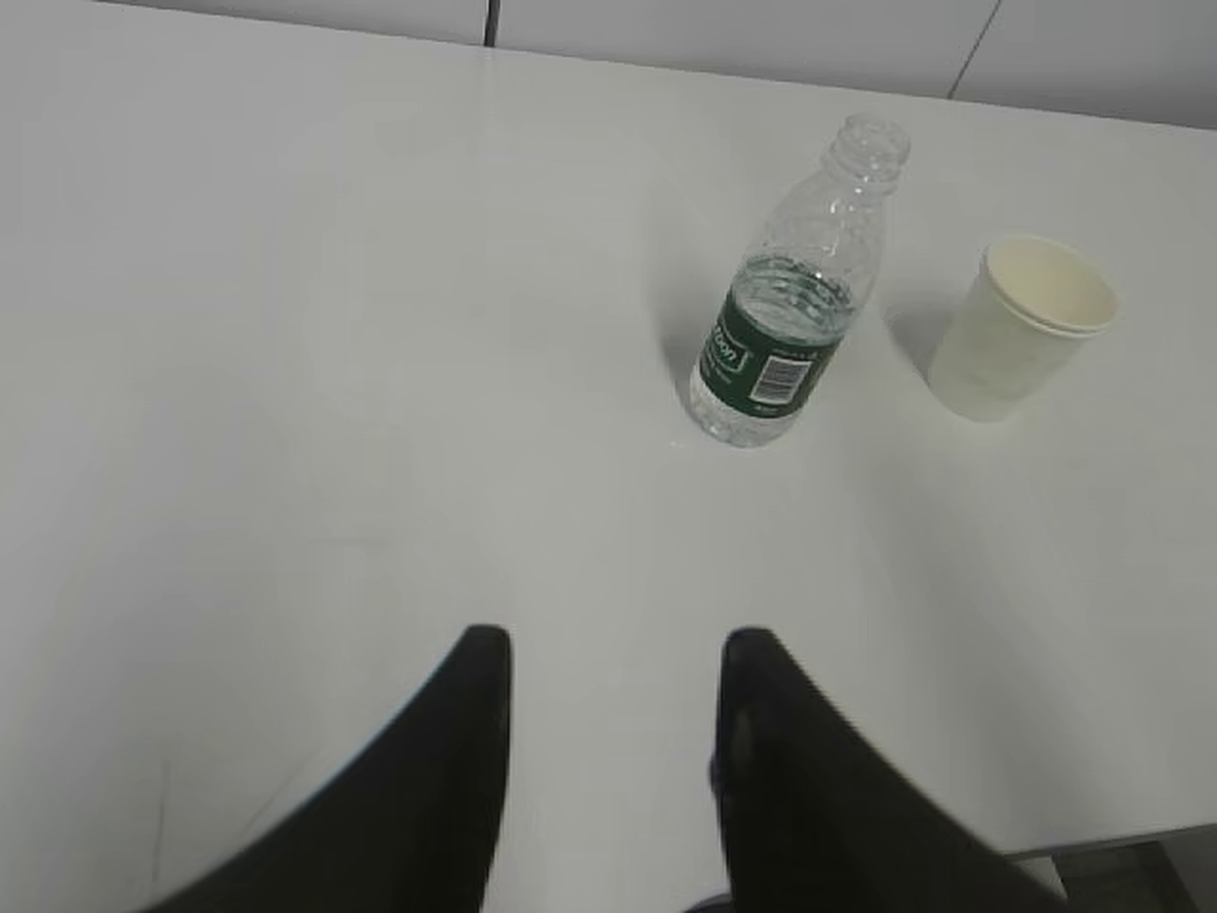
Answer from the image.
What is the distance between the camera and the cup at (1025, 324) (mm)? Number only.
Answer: 458
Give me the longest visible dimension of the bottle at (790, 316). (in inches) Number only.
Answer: 6.6
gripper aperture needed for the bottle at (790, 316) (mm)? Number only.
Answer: 57
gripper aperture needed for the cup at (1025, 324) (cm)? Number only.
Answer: 6.1
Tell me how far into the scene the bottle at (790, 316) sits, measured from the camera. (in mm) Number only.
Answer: 402
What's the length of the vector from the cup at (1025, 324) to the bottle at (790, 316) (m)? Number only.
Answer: 0.137
